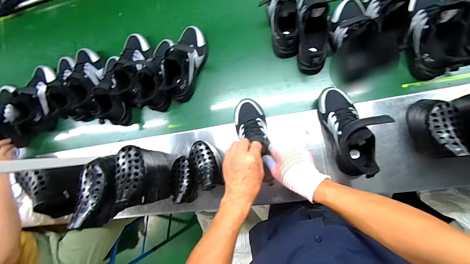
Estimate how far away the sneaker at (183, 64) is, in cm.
60.5
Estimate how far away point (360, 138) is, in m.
0.423
